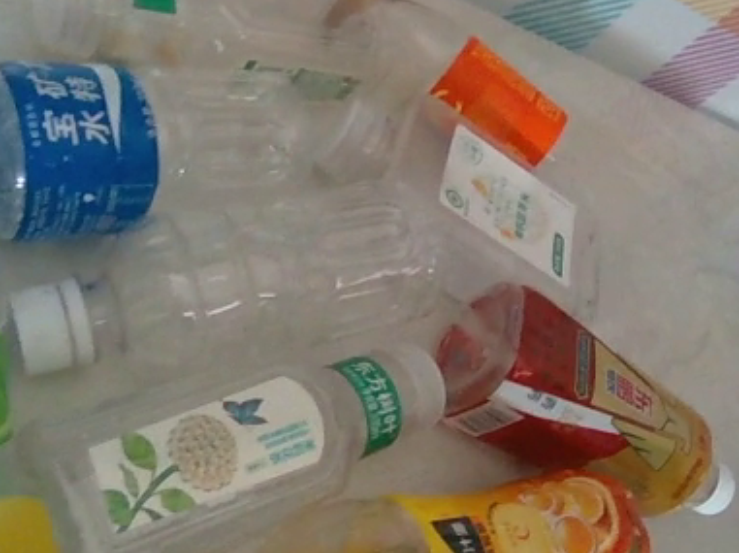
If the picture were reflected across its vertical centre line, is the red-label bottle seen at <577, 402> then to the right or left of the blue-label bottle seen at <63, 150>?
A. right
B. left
B. left
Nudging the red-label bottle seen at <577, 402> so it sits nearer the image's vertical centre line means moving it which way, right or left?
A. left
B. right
A. left
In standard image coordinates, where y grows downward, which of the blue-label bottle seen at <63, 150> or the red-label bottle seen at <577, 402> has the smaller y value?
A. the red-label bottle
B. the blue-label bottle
B. the blue-label bottle
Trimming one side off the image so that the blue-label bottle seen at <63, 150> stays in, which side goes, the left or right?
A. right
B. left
A. right
